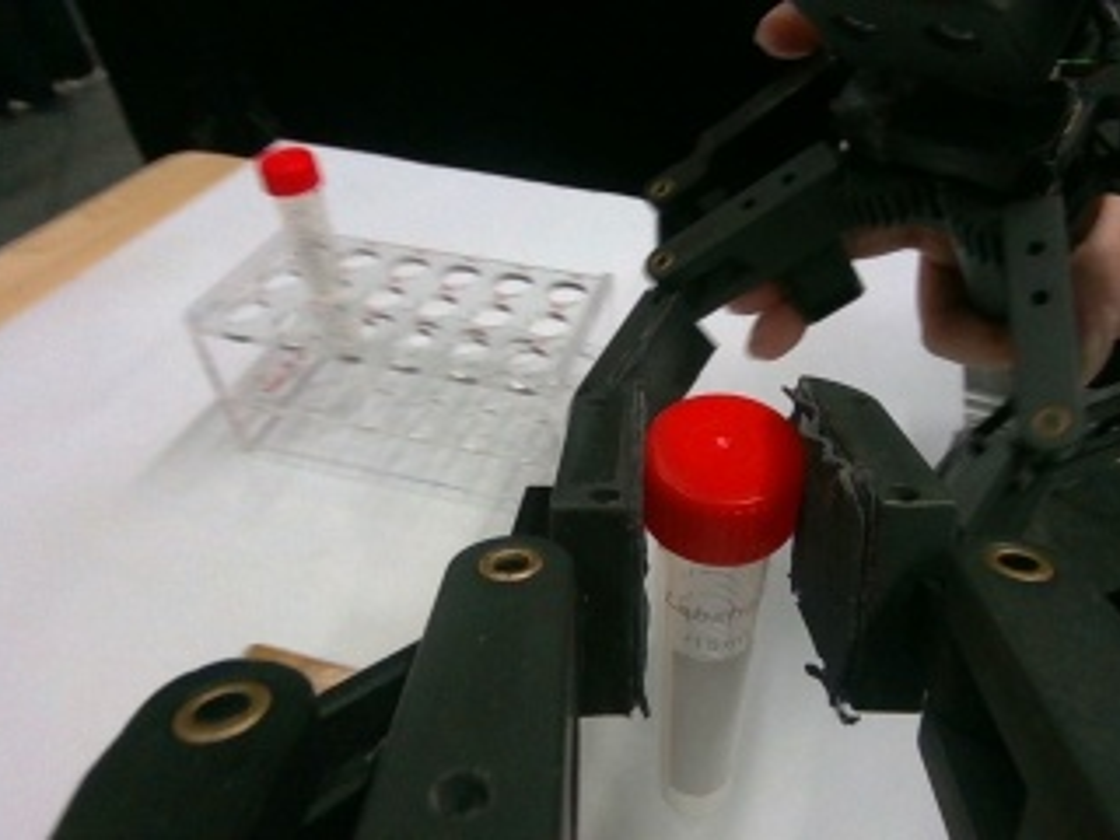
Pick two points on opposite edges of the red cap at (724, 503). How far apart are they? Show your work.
True size ≈ 2.0 cm
Edges: (724, 397), (724, 565)
Size in the image = 565 - 397 = 168 px
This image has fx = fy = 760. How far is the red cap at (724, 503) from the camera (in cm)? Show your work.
Depth = focal length × true size / size in the image = 760 × 2.0 / 168 = 9.0 cm
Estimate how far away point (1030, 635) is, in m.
0.058
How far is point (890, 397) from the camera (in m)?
0.387
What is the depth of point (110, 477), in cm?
32.8
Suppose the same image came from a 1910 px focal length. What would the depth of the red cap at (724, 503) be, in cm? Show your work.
Depth = focal length × true size / size in the image = 1910 × 2.0 / 168 = 22.7 cm
